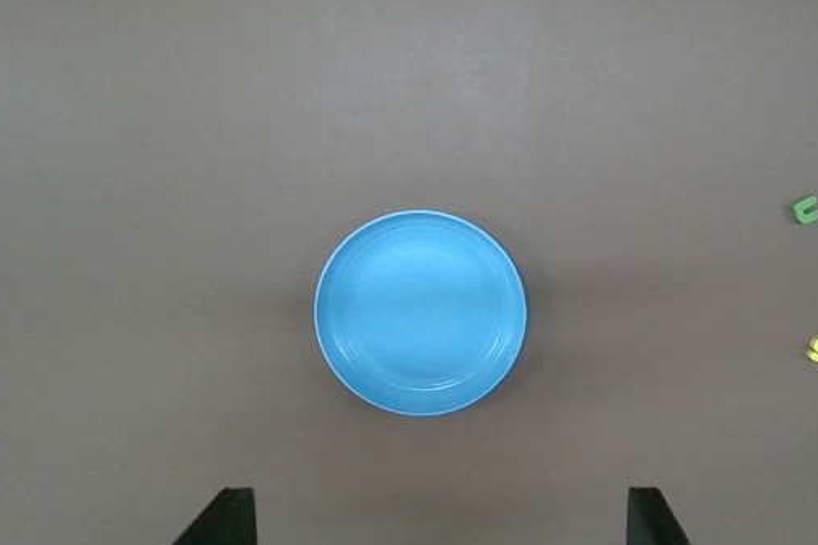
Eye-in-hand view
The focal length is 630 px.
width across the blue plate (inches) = 8
